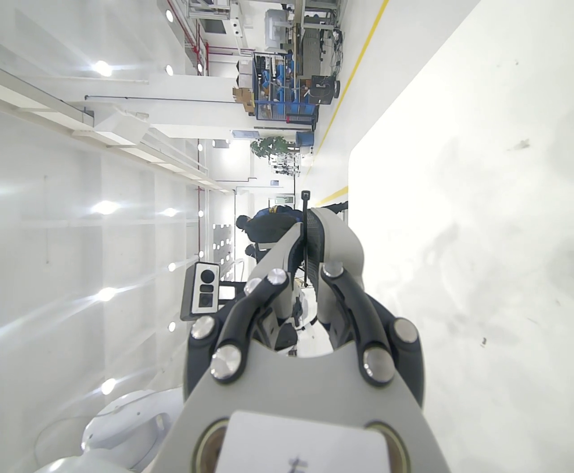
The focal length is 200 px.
**Checking: how far is pixel (426, 441) from my camera right now?**
0.04 meters.

**What's the camera depth reading for pixel (232, 214)?**
7.33 meters.

**Pixel (70, 162) is further than pixel (221, 437) by how much?**
3.54 meters.

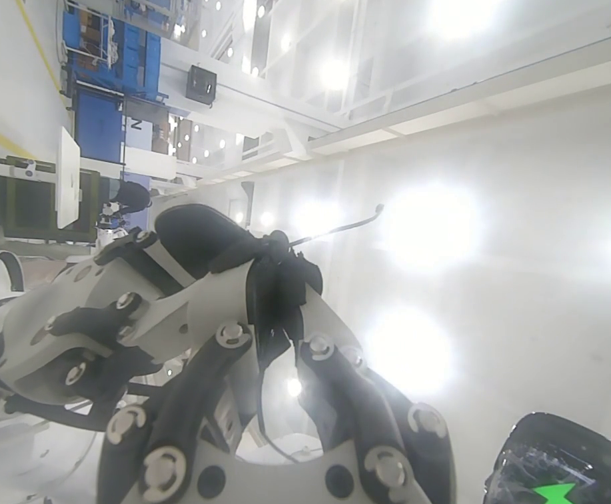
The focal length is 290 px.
**Checking: how far is pixel (5, 410) from my camera right now?**
0.14 meters.

**What's the camera depth reading for pixel (351, 51)?**
5.08 meters.

**Pixel (426, 123) is further than pixel (502, 219) by how much?**
0.62 meters.

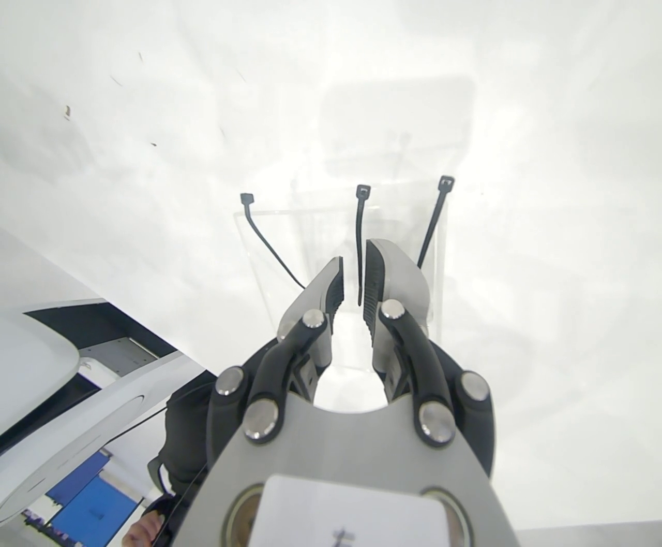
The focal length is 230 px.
**Checking: how far is pixel (472, 274) from my camera right now?**
0.13 meters.

**What's the camera depth reading for pixel (595, 303)?**
0.12 meters.

**Pixel (295, 181) is further than pixel (533, 86) by how much?**
0.05 meters.

